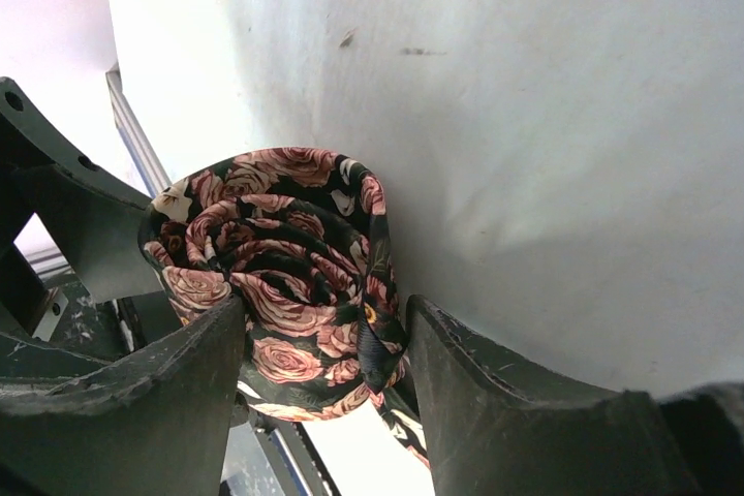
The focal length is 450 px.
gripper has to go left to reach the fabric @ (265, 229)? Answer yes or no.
Yes.
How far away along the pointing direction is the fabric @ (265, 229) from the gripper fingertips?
Approximately 2.5 cm.
